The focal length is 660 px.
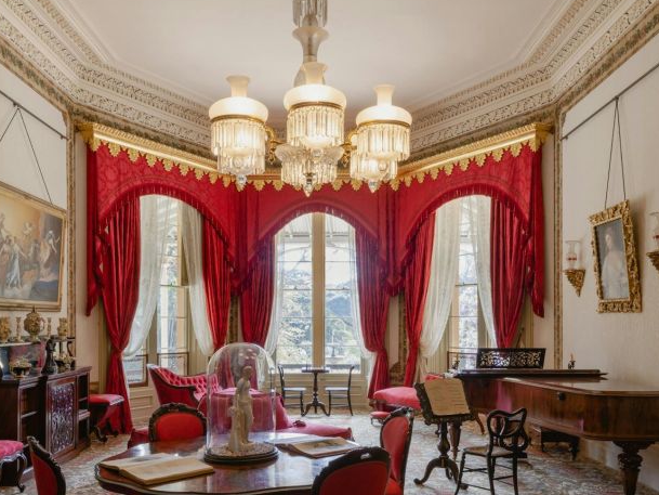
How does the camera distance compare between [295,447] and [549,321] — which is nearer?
[295,447]

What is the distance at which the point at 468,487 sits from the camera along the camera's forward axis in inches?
218

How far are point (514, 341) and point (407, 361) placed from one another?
2.06 meters

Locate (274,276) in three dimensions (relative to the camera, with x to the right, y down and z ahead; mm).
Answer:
(-835, 442, 9983)

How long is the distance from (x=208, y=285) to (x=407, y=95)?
3795mm

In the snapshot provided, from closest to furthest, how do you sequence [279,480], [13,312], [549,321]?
[279,480]
[13,312]
[549,321]

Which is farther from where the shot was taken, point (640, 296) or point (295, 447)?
point (640, 296)

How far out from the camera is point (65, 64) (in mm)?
7065

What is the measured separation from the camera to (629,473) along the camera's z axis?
4.90 metres

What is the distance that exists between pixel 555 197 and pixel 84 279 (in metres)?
5.45

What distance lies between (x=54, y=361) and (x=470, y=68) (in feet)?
18.5

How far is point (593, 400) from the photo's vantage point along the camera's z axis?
15.5 feet

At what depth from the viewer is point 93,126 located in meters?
7.60

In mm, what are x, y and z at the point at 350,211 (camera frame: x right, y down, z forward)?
(308, -538, 10013)

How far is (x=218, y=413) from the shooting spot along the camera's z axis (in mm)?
3539

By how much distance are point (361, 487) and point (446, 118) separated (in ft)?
23.4

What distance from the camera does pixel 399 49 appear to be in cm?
733

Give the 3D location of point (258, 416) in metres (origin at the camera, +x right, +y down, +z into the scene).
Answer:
(-0.44, 1.05, 4.08)

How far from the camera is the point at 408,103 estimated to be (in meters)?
9.14

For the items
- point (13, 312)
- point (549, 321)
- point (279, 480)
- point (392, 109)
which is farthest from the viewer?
point (549, 321)

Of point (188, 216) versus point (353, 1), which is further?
point (188, 216)

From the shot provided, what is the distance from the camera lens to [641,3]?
5.75 meters

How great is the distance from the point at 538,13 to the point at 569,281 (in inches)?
106
